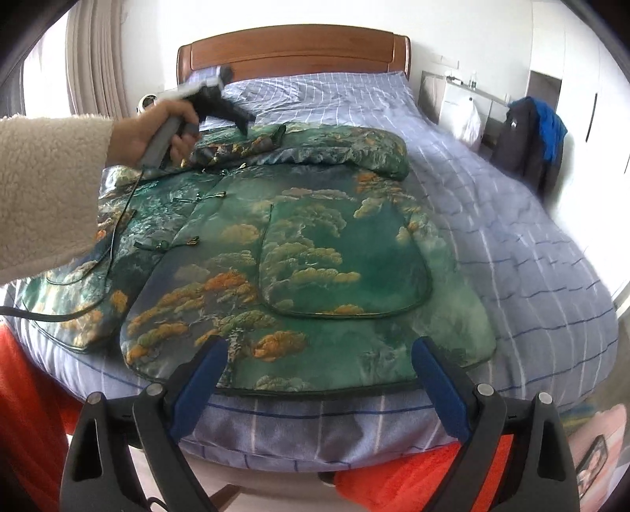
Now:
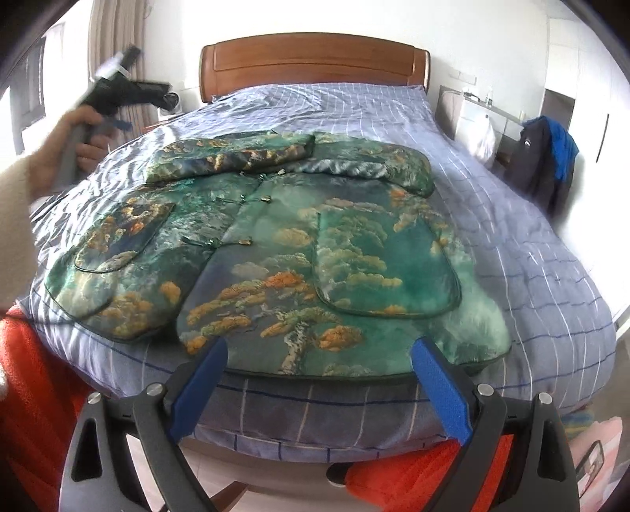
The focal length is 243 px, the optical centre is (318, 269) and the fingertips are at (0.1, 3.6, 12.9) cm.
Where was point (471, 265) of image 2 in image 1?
[446, 251]
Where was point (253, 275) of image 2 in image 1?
[194, 278]
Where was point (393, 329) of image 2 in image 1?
[343, 333]
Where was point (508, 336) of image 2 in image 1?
[491, 335]
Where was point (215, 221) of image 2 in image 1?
[169, 223]
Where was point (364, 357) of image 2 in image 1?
[304, 368]
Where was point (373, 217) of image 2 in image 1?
[332, 204]
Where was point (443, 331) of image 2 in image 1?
[407, 333]
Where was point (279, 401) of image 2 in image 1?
[225, 413]
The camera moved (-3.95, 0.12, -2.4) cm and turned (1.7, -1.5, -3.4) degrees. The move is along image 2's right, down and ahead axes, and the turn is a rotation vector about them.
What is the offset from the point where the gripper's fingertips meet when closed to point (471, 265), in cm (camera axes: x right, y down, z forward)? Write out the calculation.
Match in image 1: (446, 251)
Lens distortion: too large to triangulate
Depth by eye ~ 21.7 cm
Right of the camera ~ 16.0 cm
Down from the camera ~ -0.4 cm
Offset = (right, down, depth) - fingertips = (16.0, -0.4, 21.7) - (0.1, 3.6, 12.9) = (15.9, -4.0, 8.8) cm
Between the fingers? no
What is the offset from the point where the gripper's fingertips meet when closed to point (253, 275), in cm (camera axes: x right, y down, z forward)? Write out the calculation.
Match in image 1: (194, 278)
Lens distortion: too large to triangulate
Depth by eye ~ 20.5 cm
Right of the camera = (x - centre x) * depth / focal length = (253 - 318) * 20.5 / 243 = -5.5 cm
Down from the camera = (y - centre y) * depth / focal length = (275 - 269) * 20.5 / 243 = 0.5 cm
Offset = (right, down, depth) - fingertips = (-5.5, 0.5, 20.5) - (0.1, 3.6, 12.9) = (-5.6, -3.1, 7.6) cm
Between the fingers? no
